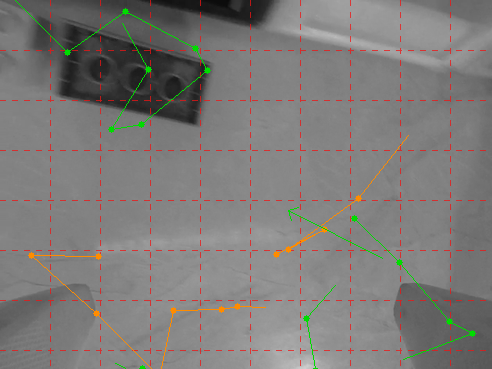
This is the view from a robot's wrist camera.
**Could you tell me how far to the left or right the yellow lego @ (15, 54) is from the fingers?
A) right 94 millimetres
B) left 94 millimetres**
B

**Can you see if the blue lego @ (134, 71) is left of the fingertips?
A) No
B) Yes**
B

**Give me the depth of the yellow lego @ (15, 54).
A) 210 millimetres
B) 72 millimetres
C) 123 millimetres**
C

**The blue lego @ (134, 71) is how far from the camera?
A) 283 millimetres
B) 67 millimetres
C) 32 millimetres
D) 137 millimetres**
D

